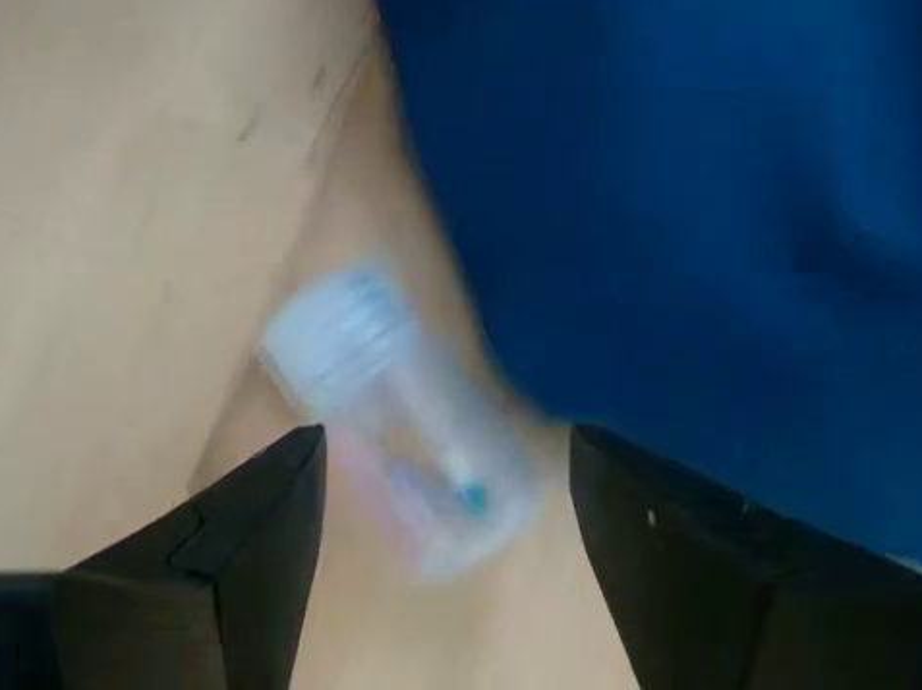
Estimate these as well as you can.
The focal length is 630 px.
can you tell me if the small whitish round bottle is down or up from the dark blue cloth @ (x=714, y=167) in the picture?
down
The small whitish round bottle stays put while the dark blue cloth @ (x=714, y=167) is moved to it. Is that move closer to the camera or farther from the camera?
farther
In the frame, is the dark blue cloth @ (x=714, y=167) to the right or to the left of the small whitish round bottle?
right
